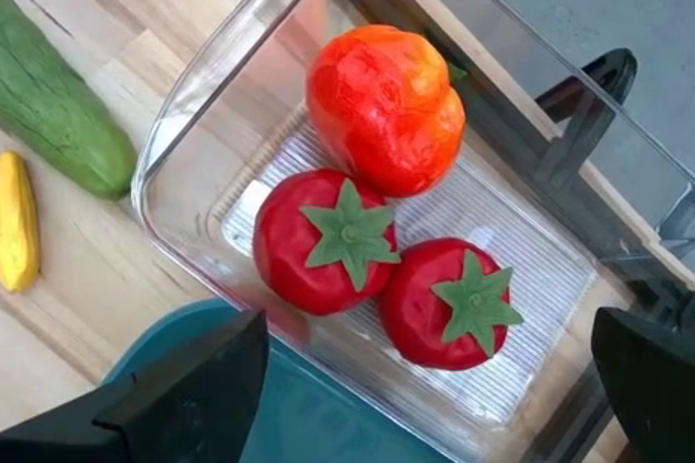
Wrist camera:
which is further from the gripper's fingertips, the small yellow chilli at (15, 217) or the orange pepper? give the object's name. small yellow chilli
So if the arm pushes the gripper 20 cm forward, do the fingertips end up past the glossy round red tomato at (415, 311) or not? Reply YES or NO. YES
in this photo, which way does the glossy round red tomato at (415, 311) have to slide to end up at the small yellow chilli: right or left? left
